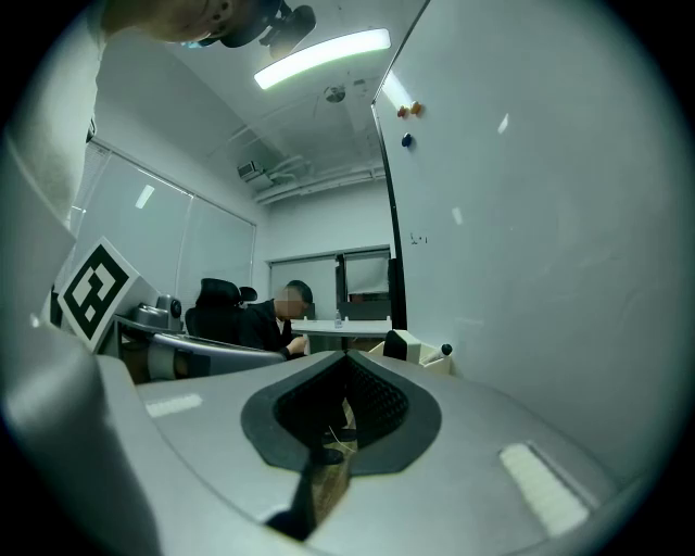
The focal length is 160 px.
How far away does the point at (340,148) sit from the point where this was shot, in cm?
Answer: 220.0 cm from the camera.
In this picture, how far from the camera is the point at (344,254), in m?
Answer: The point at (344,254) sits about 2.539 m away.
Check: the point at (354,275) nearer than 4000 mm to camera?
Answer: yes
